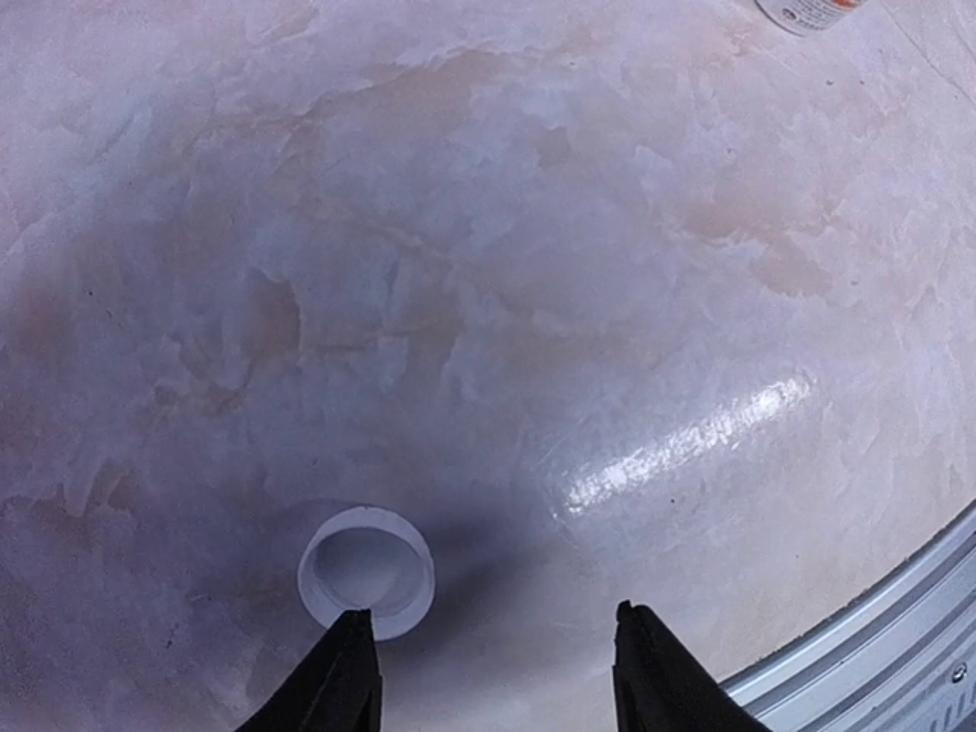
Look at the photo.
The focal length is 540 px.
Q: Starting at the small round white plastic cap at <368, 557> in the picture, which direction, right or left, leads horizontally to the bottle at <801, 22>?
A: right
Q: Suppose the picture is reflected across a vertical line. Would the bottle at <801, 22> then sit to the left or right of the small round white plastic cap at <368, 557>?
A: left
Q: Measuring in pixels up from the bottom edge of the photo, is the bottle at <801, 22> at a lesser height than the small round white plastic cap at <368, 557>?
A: no
